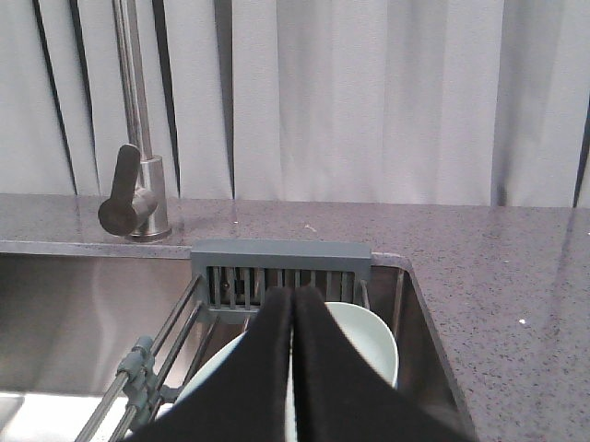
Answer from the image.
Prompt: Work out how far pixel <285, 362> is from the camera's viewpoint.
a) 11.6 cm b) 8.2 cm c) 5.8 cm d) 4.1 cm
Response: b

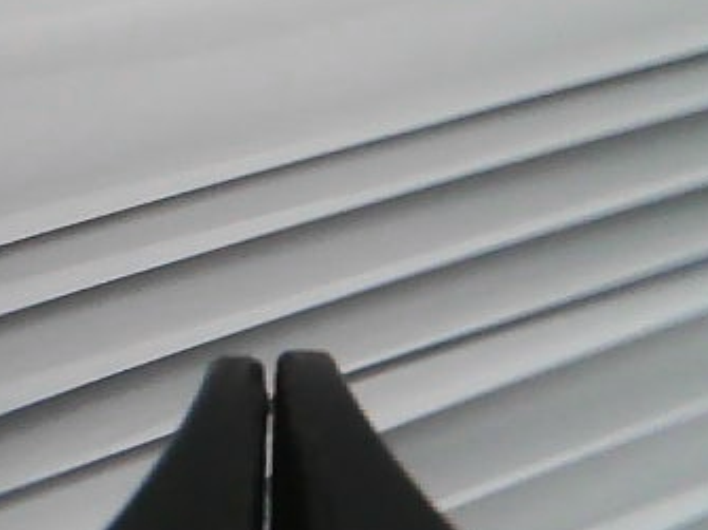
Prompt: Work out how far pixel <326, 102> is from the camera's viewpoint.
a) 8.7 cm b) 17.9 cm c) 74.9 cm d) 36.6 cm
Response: c

